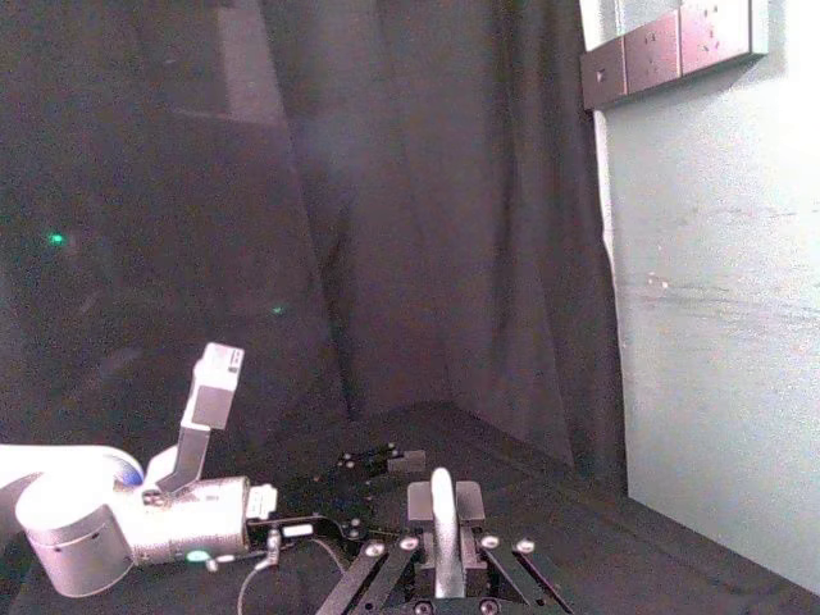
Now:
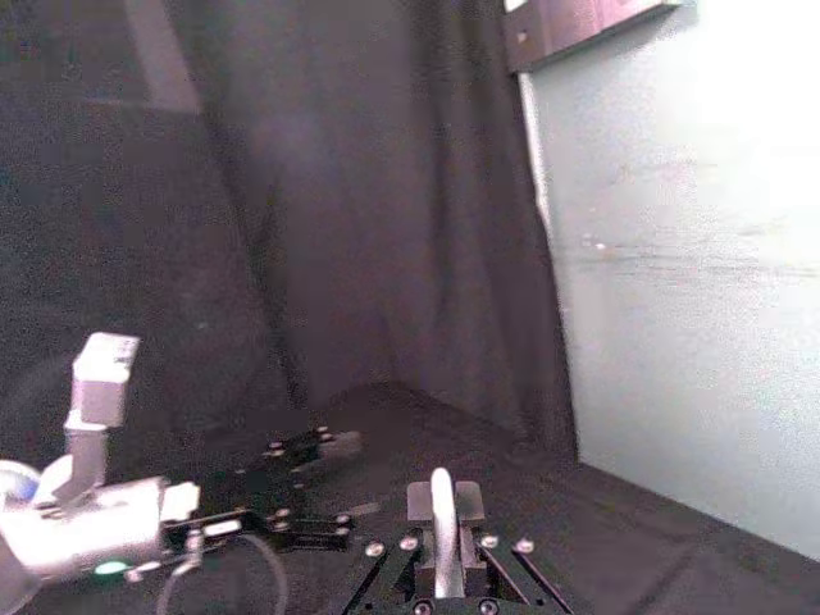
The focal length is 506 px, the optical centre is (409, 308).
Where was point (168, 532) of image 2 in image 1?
[249, 529]
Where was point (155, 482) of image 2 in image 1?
[241, 481]
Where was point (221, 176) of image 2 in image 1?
[301, 193]
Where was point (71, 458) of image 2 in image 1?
[175, 452]
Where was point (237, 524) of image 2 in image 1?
[311, 528]
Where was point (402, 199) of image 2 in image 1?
[469, 224]
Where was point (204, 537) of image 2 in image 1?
[282, 537]
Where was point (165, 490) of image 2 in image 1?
[250, 489]
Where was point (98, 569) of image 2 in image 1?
[188, 556]
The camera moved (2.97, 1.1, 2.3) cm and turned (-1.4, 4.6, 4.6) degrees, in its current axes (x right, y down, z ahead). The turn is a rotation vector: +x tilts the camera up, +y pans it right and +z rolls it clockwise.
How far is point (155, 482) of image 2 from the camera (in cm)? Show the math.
In image 1: (241, 481)
Lens distortion: small
Without the rotation = (241, 481) rotated by (1.4, -4.6, -4.6) degrees = (211, 487)
Parallax in x = 211 - 155 = 56 px
Pixels from centre = 211 - 409 = -198 px
Depth = (focal length · move right - pixels from centre · move ahead) / parallax = (506 · 2.97 - (-198) · 2.3) / 56 = (1502.82 - (-455.4)) / 56 = 1958.22 / 56 = 35.0 cm
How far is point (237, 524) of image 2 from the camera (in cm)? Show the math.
In image 1: (311, 528)
Lens distortion: small
Without the rotation = (311, 528) rotated by (1.4, -4.6, -4.6) degrees = (287, 526)
Parallax in x = 287 - 237 = 50 px
Pixels from centre = 287 - 409 = -122 px
Depth = (focal length · move right - pixels from centre · move ahead) / parallax = (506 · 2.97 - (-122) · 2.3) / 50 = (1502.82 - (-280.6)) / 50 = 1783.42 / 50 = 35.7 cm
